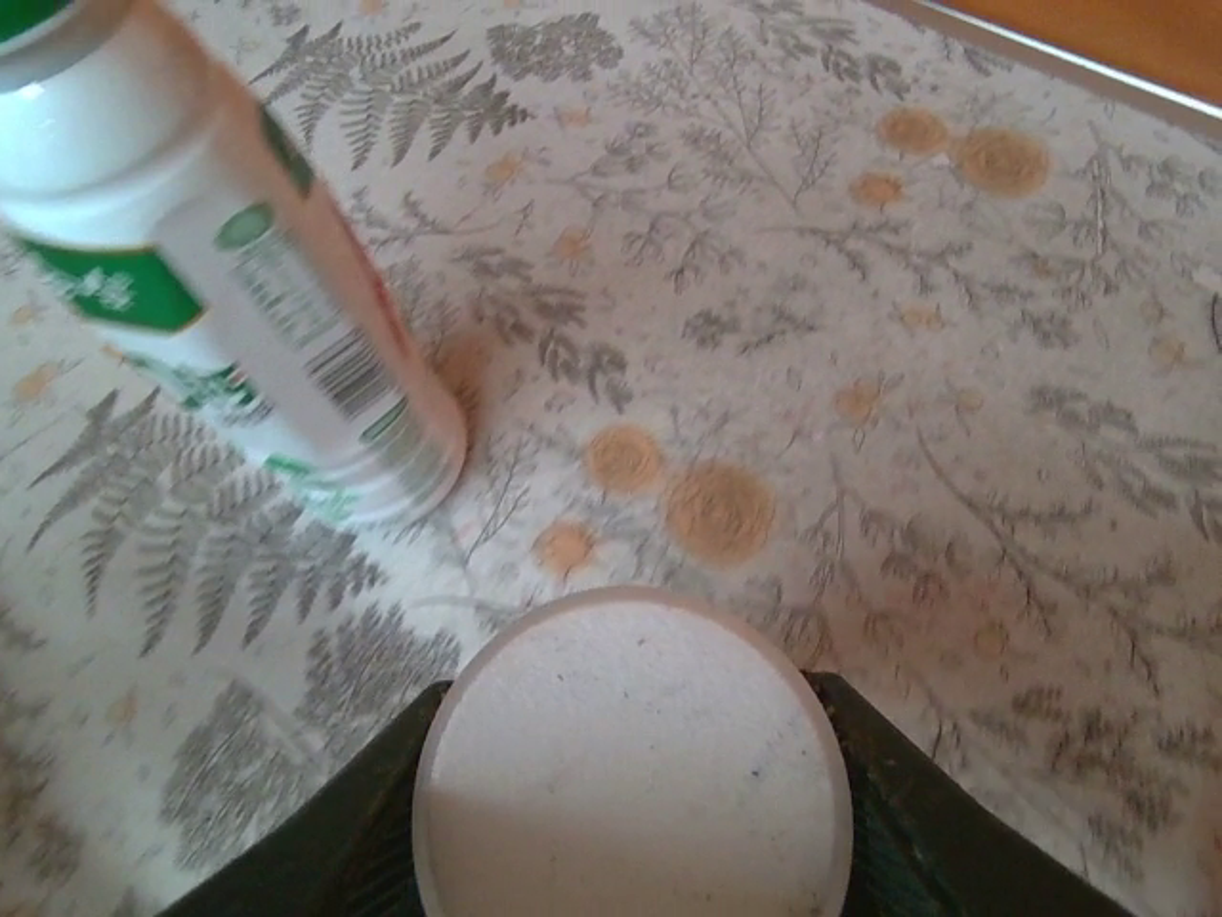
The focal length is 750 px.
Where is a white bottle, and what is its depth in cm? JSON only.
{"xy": [159, 191], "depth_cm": 13.6}
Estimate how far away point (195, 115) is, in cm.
13.6
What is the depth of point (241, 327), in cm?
16.4
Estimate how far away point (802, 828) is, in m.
0.064
